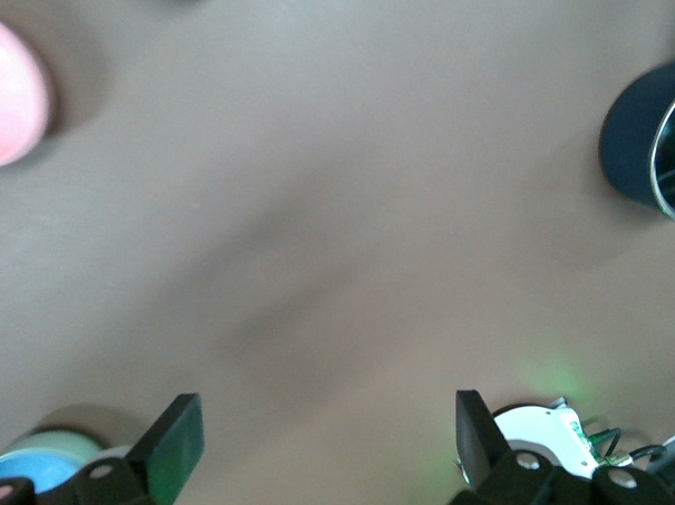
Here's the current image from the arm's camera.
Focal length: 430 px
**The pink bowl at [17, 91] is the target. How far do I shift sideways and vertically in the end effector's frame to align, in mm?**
It's 293mm left and 165mm up.

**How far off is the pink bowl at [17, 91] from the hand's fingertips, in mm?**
Estimated at 415mm.

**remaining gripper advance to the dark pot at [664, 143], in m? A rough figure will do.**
About 0.26m.

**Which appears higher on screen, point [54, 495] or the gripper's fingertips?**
In the photo, the gripper's fingertips appear higher than point [54, 495].

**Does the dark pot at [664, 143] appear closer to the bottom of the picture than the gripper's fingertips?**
No.

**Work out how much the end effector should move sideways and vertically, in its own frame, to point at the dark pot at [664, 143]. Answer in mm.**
Move 309mm right and 123mm up.

